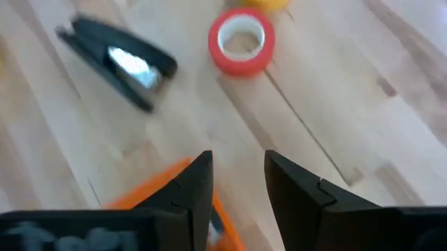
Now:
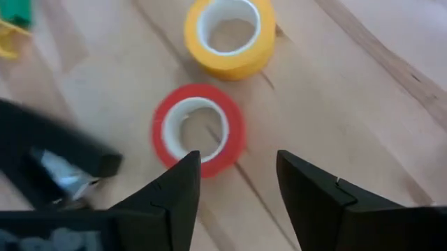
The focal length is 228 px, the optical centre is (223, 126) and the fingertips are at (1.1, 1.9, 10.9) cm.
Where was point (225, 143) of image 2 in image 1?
[260, 50]
